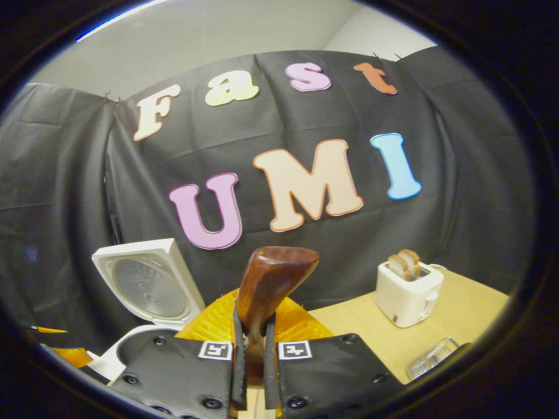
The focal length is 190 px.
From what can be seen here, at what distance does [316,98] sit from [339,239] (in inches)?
25.50

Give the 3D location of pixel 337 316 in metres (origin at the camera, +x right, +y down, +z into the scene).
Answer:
(0.193, 0.374, 0.475)

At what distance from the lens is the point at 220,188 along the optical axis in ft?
2.029

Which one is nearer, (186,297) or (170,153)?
(186,297)

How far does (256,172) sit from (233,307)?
1.851 ft

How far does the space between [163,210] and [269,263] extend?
2.199 feet

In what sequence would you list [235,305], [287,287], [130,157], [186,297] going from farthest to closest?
[130,157] > [186,297] > [235,305] > [287,287]

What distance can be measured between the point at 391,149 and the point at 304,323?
0.795m

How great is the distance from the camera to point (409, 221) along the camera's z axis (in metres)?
0.613

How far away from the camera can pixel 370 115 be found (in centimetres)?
65.0

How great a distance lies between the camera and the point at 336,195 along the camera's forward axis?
63.0cm

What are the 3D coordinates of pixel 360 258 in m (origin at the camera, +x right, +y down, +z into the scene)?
(0.304, 0.200, 0.630)

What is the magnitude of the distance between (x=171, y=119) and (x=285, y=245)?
725 mm

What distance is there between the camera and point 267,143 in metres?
0.619

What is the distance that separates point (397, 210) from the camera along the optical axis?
62.5 centimetres

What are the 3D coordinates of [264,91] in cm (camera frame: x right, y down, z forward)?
(-4.3, -56.1, 63.3)

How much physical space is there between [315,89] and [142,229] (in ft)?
3.183

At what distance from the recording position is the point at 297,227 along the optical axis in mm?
625

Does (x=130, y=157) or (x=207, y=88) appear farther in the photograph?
(x=207, y=88)

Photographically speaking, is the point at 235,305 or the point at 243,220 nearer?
the point at 235,305

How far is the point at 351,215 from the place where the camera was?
0.632 m

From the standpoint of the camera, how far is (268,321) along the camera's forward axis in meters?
0.084

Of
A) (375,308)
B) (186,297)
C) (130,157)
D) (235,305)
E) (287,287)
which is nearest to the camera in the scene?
(287,287)
